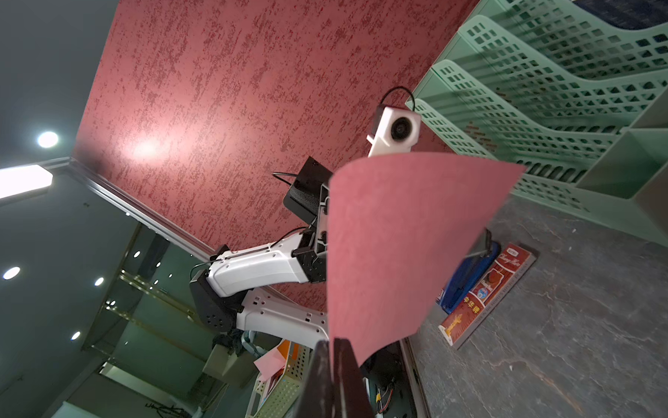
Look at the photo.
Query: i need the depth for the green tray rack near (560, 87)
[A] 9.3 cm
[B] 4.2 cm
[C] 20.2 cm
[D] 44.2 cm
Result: [D]
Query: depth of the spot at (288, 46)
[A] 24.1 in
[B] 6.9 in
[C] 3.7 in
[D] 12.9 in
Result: [A]
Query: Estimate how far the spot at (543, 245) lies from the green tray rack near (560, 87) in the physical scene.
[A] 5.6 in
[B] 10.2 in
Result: [B]
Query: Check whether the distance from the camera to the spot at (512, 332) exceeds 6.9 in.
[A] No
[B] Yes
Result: [B]
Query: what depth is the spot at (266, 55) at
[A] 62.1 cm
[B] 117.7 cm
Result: [A]
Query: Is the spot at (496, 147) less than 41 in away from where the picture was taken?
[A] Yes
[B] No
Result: [A]
